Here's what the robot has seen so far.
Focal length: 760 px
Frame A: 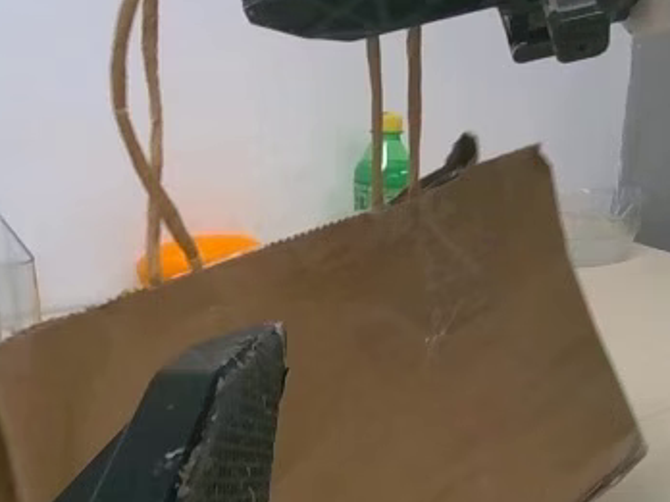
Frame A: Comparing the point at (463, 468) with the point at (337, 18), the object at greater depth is the point at (463, 468).
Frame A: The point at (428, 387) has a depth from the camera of 10 in.
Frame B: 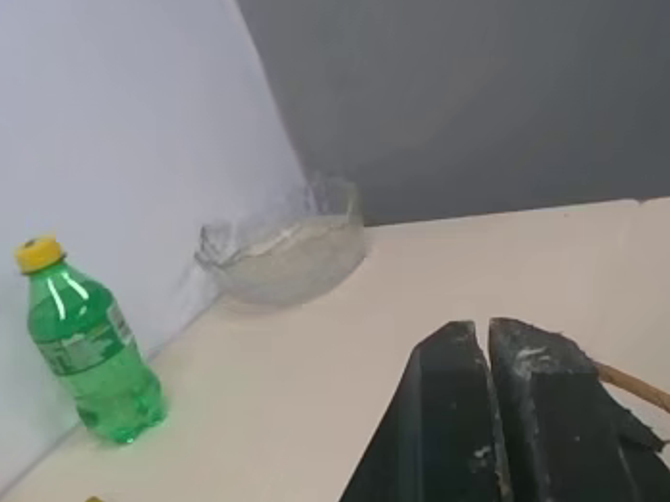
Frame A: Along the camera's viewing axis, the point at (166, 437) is 3 in out.
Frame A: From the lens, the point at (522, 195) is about 11 in away.
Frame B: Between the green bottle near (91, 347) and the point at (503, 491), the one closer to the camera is the point at (503, 491).
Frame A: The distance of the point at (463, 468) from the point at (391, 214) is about 4 in.
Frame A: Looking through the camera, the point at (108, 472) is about 3 in away.
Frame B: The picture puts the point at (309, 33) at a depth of 32 in.
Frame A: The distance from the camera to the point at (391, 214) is 9 in.
